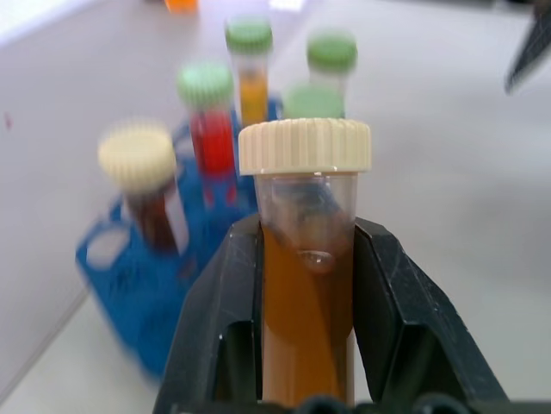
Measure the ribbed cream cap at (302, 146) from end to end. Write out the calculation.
Actual size ≈ 3.2 cm
Endpoints: (239, 148), (371, 144)
Size in the image = √((371 - 239)² + (148 - 144)²) = 132 px
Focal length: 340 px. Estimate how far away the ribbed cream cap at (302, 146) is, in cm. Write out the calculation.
Distance from the camera = focal length · actual size / size in the image = 340 · 3.2 / 132 = 8.2 cm
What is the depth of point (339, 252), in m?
0.081
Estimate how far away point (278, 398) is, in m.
0.092
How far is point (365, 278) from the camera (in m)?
0.078
